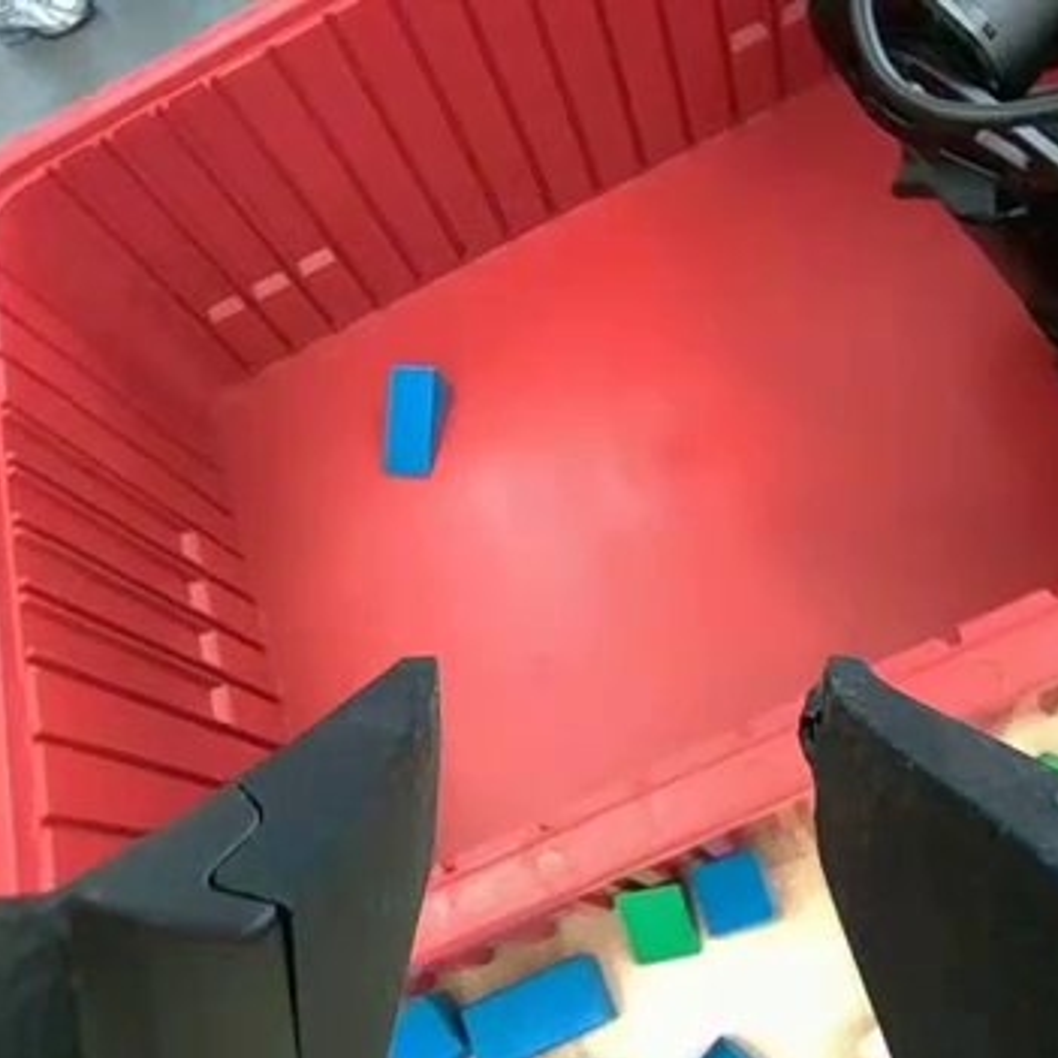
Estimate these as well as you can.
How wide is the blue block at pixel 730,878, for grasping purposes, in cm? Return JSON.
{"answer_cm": 3.3}
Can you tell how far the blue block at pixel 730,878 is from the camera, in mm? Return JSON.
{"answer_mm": 432}
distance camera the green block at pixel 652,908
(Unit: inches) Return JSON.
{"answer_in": 17.2}
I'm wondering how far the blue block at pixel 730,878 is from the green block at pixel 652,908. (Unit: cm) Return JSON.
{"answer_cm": 3.8}
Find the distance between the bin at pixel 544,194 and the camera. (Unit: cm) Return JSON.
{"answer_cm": 61.0}
